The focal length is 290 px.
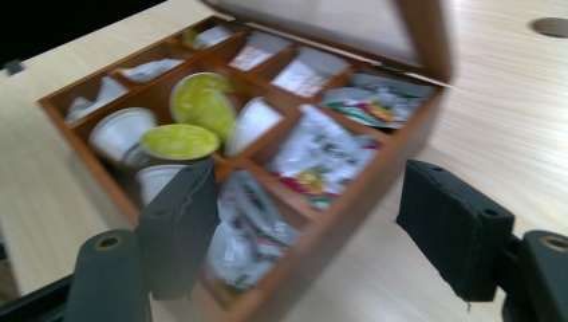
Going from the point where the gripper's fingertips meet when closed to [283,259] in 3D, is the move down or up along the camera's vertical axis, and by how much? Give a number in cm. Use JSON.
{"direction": "down", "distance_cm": 3.4}

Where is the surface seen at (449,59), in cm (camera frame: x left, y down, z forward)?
(-9.5, -5.8, 16.4)

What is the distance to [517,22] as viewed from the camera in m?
0.331

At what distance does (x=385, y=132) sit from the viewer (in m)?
0.177

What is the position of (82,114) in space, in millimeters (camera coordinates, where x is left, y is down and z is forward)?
(175, -41, 252)

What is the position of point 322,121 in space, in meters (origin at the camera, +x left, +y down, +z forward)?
(-0.025, -0.025, 0.182)

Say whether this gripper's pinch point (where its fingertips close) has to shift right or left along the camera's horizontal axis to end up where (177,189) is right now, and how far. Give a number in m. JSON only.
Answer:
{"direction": "left", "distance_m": 0.035}

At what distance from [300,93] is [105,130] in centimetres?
14.8

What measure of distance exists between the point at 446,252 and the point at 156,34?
48.4 centimetres

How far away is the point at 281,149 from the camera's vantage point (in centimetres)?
18.9

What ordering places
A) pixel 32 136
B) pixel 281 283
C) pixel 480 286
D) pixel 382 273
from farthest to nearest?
pixel 32 136
pixel 382 273
pixel 281 283
pixel 480 286

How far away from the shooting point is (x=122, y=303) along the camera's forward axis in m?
0.043

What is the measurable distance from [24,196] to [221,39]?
225mm

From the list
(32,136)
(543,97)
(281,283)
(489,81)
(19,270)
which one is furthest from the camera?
(32,136)

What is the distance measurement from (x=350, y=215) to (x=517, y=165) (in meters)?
0.141

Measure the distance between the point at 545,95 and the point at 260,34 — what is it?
25.7cm

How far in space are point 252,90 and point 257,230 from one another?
12.1 cm

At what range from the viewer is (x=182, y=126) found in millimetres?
223

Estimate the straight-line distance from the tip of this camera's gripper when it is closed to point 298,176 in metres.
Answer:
0.055

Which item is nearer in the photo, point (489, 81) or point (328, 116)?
point (328, 116)

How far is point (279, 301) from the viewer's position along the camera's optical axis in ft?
0.444

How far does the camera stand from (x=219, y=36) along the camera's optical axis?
0.297 meters

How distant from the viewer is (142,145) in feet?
0.655

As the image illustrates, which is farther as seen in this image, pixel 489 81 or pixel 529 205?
pixel 489 81

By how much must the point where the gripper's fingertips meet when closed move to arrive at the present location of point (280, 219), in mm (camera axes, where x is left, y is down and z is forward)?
(10, 22, 41)

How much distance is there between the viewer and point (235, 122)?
20.6cm

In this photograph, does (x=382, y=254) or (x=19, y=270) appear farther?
(x=19, y=270)
